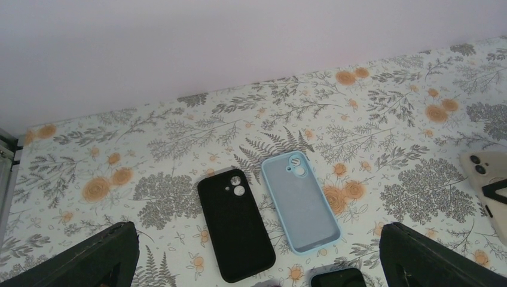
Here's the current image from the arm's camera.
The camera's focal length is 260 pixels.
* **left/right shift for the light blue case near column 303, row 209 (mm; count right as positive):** 68
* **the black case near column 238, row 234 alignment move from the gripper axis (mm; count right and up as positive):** [-28, -199]
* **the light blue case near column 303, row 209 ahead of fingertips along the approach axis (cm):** 23.8
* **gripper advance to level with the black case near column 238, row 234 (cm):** 20.3
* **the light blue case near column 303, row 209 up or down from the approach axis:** down
